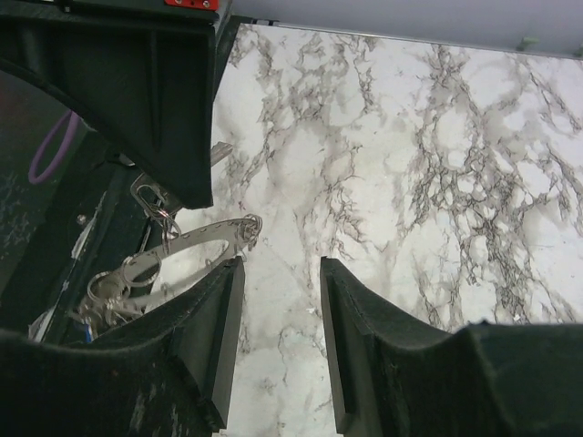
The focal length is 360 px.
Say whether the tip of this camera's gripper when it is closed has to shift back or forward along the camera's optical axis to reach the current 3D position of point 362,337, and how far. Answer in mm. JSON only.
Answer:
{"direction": "back", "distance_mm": 80}

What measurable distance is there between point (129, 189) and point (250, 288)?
0.671ft

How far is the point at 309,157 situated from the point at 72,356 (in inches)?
17.87

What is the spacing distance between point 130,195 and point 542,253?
19.97 inches

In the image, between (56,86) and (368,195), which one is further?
(368,195)

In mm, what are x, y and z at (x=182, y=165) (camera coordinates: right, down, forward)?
(-51, -26, 163)

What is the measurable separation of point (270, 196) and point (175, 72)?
0.30 metres

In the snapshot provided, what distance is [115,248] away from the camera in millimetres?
412

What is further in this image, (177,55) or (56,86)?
(177,55)

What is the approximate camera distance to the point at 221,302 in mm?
113

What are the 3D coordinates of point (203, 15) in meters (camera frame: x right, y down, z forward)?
(-0.034, -0.076, 0.131)

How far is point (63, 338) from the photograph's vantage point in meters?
0.36

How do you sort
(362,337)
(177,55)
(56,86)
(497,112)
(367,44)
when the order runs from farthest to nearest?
(367,44)
(497,112)
(177,55)
(56,86)
(362,337)

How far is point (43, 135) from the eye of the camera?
484 mm

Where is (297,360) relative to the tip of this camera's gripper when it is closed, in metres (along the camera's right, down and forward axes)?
(0.009, 0.120, 0.209)

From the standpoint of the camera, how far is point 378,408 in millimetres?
62

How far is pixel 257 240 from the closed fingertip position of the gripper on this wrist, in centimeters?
27.1

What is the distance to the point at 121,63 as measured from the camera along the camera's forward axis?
13.7cm

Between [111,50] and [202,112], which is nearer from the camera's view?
[111,50]

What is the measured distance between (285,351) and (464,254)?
236 millimetres

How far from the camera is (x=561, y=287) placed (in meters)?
0.40

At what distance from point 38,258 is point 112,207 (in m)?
0.10

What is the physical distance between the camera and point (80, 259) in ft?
1.32

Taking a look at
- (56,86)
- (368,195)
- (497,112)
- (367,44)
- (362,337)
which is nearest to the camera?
(362,337)

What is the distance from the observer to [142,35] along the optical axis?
0.13m

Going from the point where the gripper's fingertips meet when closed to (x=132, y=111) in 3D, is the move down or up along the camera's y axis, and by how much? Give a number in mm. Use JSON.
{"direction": "up", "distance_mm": 64}

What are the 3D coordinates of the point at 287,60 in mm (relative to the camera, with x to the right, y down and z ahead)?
(-11, -260, 575)
